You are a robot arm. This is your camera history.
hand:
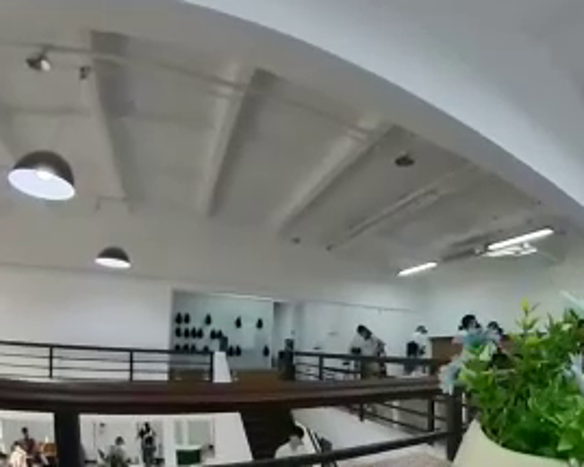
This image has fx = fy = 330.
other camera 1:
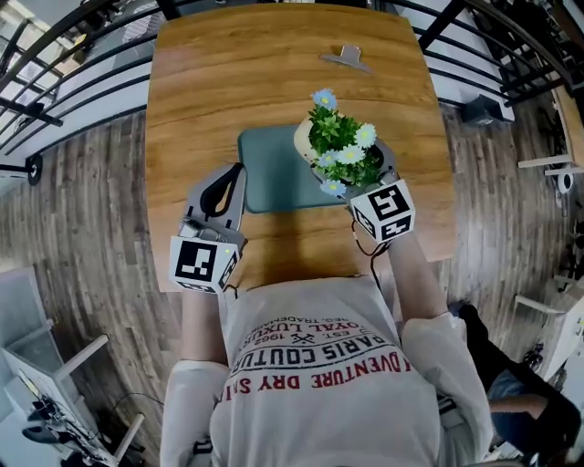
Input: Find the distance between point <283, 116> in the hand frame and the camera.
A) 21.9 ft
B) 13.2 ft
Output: B
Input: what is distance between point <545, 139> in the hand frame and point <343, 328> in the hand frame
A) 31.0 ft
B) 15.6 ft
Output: B
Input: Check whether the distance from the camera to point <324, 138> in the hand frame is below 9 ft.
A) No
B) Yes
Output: A
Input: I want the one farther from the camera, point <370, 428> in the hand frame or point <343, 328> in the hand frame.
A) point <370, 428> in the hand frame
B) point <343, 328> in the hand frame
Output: B
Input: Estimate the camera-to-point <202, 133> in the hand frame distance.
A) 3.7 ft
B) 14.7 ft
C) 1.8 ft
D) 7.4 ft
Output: B
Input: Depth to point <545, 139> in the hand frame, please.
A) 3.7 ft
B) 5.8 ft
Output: B
